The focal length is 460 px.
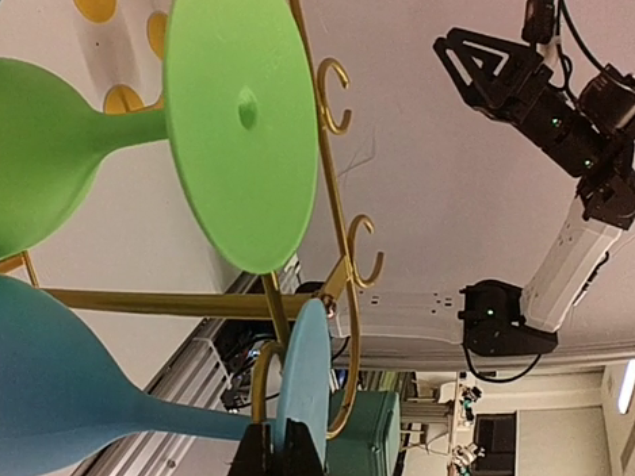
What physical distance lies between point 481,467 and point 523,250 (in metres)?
5.168

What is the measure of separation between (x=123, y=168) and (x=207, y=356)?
0.290m

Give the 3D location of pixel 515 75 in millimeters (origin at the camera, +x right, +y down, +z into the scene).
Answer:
(180, -142, 371)

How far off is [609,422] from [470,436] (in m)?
2.657

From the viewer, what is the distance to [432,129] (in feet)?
2.267

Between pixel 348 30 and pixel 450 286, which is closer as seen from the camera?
pixel 348 30

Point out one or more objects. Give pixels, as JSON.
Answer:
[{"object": "rack", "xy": [129, 298]}]

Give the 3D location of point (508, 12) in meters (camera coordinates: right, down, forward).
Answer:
(0.281, -0.316, 0.569)

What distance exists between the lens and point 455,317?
59.0 cm

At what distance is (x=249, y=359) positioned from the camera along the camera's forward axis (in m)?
0.710

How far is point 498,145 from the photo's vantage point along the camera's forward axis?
2.206 feet

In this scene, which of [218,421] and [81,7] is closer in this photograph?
[218,421]

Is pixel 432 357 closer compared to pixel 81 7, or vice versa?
pixel 81 7

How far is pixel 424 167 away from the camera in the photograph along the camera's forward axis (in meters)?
0.726

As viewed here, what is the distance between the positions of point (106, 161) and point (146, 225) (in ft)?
0.322

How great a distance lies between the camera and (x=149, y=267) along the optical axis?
1.791 feet

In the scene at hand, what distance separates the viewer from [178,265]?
0.598 meters

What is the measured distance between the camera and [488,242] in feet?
2.498
